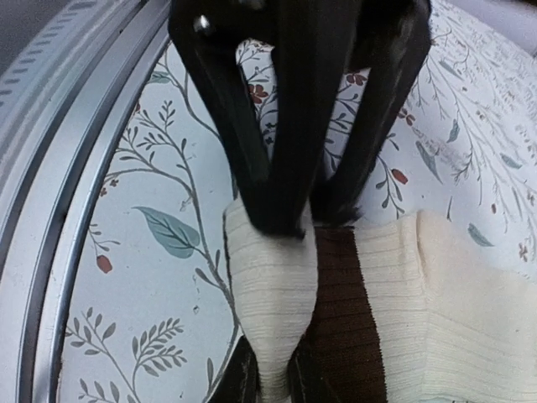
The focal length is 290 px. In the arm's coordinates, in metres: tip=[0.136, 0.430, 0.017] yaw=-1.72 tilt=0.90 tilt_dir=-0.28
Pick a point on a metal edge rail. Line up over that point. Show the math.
Metal edge rail: pixel (27, 269)
Spot straight below the gripper: (269, 344)
Offset right in the picture ≈ -0.110 m
Offset up in the picture ≈ 0.022 m
Picture right, in the arm's axes = (cos(yaw), sin(yaw)) = (cos(-1.72), sin(-1.72)) = (-0.149, -0.989)
Picture up, in the arm's axes = (-sin(yaw), cos(yaw)) = (0.989, -0.149)
Move = offset right × picture right + offset up × picture up = -0.110 × (-0.149, -0.989) + 0.022 × (0.989, -0.149) = (0.038, 0.106) m
New position = tip + move = (0.136, 0.430) + (0.038, 0.106) = (0.174, 0.536) m
Distance to move = √(0.038² + 0.106²) = 0.113 m
Already lined up (within 0.02 m)? 0.113 ≥ 0.02, so no
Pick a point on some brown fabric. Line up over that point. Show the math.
Brown fabric: pixel (341, 336)
Spot straight below the gripper: (269, 344)
Offset right in the picture ≈ 0.028 m
Offset up in the picture ≈ 0.001 m
Picture right, in the arm's axes = (cos(yaw), sin(yaw)) = (cos(-1.72), sin(-1.72)) = (-0.149, -0.989)
Picture up, in the arm's axes = (-sin(yaw), cos(yaw)) = (0.989, -0.149)
Move = offset right × picture right + offset up × picture up = 0.028 × (-0.149, -0.989) + 0.001 × (0.989, -0.149) = (-0.003, -0.028) m
New position = tip + move = (0.136, 0.430) + (-0.003, -0.028) = (0.133, 0.402) m
Distance to move = √((-0.003)² + (-0.028)²) = 0.028 m
Already lined up (within 0.02 m)? 0.028 ≥ 0.02, so no
